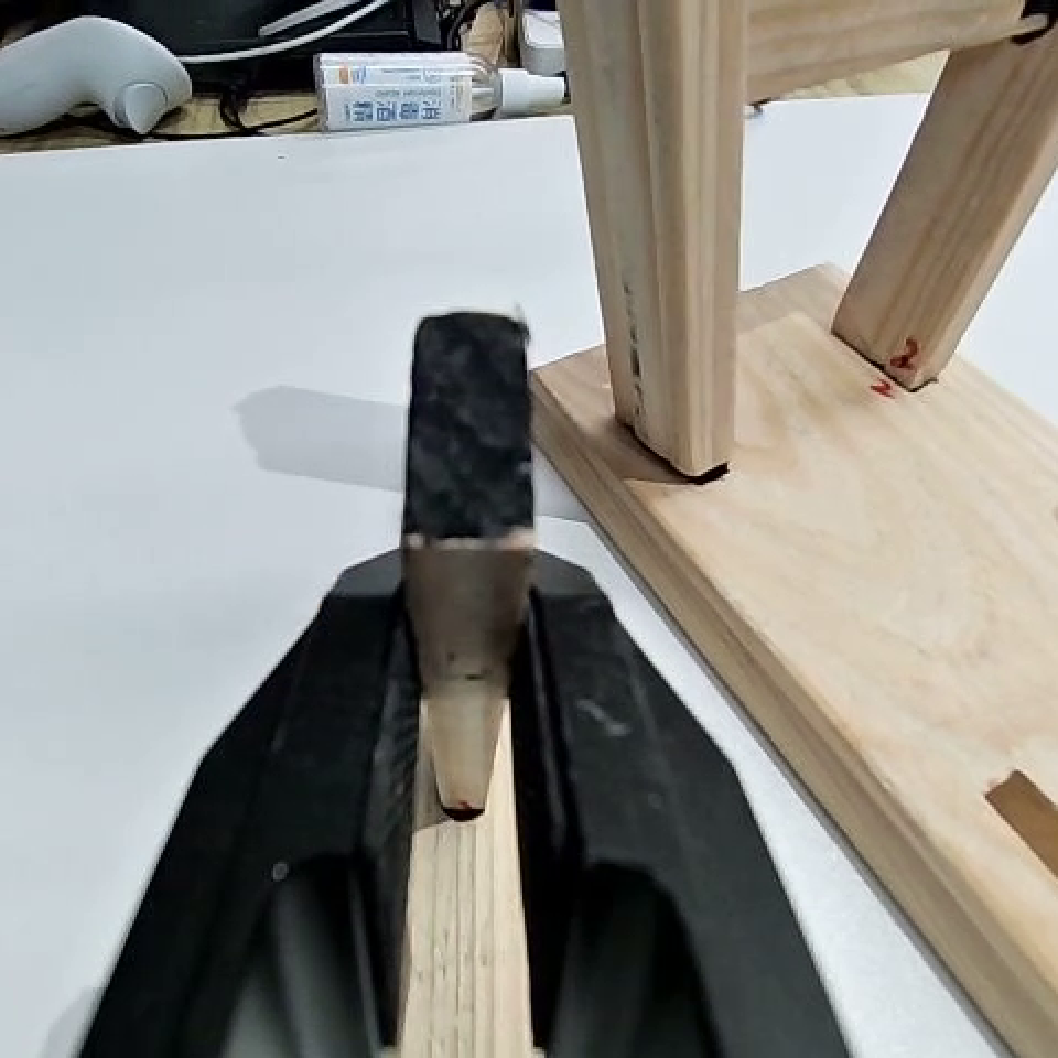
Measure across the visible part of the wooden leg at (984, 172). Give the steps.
Real span ≈ 3.8 cm
Opposite edges: (917, 135), (1037, 201)
Span in the image = √((1037 − 917)² + (201 − 135)²) = 137 px
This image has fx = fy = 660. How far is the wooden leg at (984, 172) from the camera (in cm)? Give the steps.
Depth = focal length × real span ÷ span in the image = 660 × 3.8 ÷ 137 = 18.3 cm
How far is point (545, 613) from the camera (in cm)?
7.8
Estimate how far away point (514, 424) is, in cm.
7.1
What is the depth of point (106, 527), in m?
0.219
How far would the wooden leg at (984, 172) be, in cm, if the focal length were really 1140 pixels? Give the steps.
Depth = focal length × real span ÷ span in the image = 1140 × 3.8 ÷ 137 = 31.6 cm
